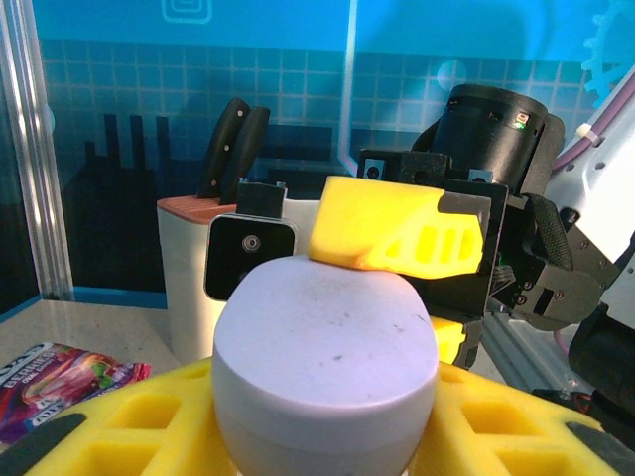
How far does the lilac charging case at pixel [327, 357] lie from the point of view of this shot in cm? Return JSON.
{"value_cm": 6.1}

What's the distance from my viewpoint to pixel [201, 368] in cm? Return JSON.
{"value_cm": 7.7}

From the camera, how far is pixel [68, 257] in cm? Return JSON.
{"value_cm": 68.8}

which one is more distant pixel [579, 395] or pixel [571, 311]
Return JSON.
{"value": "pixel [579, 395]"}

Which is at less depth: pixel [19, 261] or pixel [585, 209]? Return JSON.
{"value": "pixel [585, 209]"}

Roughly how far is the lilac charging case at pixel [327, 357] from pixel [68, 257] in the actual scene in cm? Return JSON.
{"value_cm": 77.1}

